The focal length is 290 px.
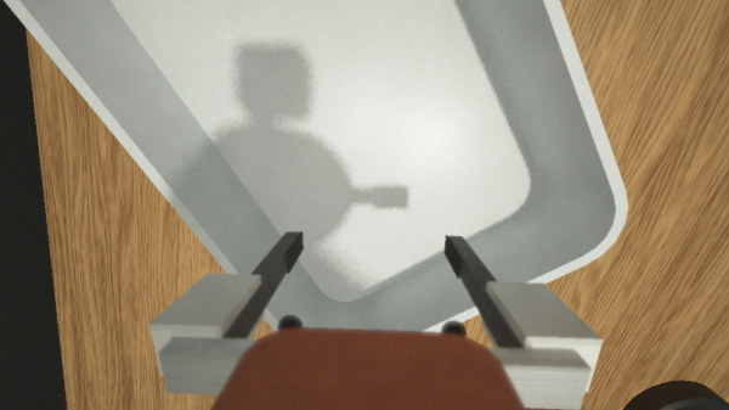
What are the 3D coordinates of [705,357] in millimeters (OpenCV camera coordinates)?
(297, 133, 247)

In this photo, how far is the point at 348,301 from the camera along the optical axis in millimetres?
236

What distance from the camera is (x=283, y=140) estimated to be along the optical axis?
0.661 ft

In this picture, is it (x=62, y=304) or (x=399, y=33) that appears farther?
(x=62, y=304)

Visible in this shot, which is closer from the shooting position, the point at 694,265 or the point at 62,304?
the point at 694,265

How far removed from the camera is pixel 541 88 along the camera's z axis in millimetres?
151

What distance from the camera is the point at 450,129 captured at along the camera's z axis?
0.645ft

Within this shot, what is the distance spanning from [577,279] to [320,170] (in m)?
0.22

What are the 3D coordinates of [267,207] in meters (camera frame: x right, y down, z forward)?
(-0.072, 0.002, 0.215)

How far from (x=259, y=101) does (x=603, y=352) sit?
346 millimetres

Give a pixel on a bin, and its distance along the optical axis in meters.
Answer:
(352,134), 0.199 meters

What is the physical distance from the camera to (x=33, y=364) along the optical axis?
0.55m

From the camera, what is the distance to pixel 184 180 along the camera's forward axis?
0.16 meters

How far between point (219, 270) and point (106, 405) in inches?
7.84

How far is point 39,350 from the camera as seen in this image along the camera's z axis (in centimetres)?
56.1

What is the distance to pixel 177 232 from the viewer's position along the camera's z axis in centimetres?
22.6

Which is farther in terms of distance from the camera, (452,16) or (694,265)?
(694,265)

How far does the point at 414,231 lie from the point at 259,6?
7.06 inches
